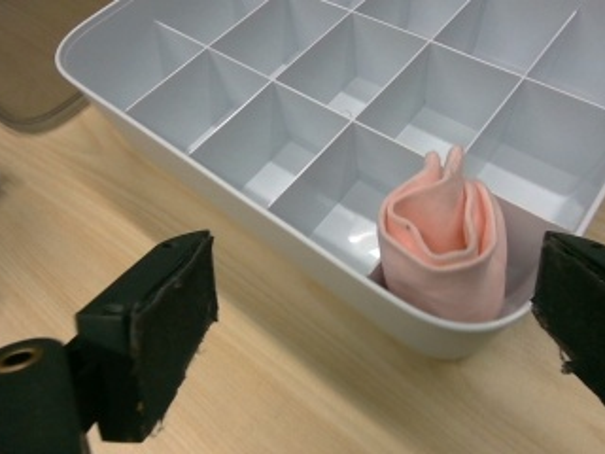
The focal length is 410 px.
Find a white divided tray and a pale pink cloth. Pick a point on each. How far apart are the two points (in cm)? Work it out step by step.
White divided tray: pixel (292, 99), depth ≈ 24.9 cm
Pale pink cloth: pixel (441, 222), depth ≈ 16.5 cm
Difference across the image ≈ 10.3 cm
Depth difference = 24.9 - 16.5 = 8.4 cm
Distance = √(difference across the image² + depth difference²) = √(10.3² + 8.4²) = 13.3 cm
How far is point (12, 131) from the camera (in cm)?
33.4
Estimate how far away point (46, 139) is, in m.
0.325
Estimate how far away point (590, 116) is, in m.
0.219
